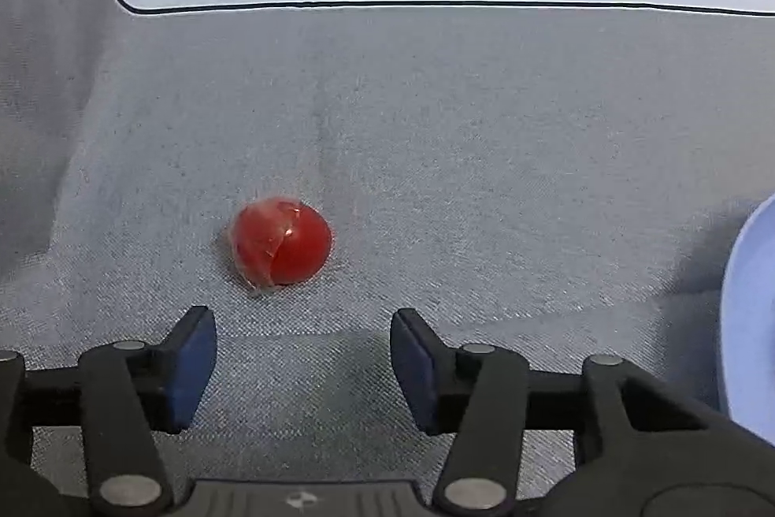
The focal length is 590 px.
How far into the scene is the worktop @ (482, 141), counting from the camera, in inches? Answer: 9.8 inches.
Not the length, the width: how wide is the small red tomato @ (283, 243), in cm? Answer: About 3.5 centimeters, judging by the image.
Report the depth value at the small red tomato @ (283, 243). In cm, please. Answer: Roughly 19.0 centimeters.
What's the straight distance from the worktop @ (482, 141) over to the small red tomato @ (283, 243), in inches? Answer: I'd say 4.3 inches.
